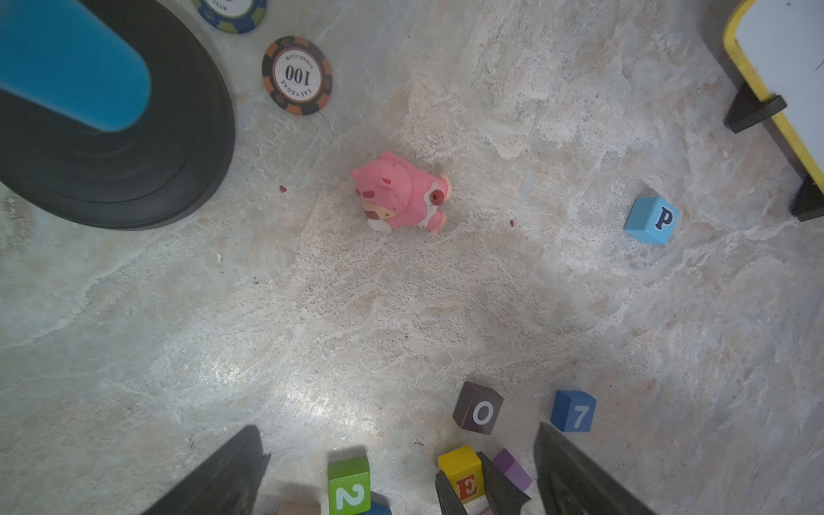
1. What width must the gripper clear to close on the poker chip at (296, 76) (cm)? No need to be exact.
4 cm.
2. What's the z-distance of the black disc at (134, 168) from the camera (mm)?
143 mm.
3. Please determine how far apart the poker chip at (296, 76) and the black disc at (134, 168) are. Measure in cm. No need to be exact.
10 cm.
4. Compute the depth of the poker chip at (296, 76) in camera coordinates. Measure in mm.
168 mm.
